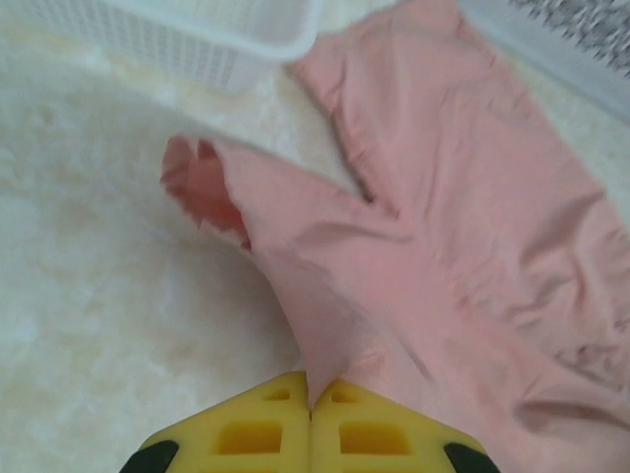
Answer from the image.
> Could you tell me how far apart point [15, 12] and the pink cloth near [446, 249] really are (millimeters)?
429 millimetres
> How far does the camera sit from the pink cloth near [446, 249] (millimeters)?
429 millimetres
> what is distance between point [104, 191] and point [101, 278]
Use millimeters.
70 millimetres
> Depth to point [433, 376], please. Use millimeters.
368 millimetres
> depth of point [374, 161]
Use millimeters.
420 millimetres
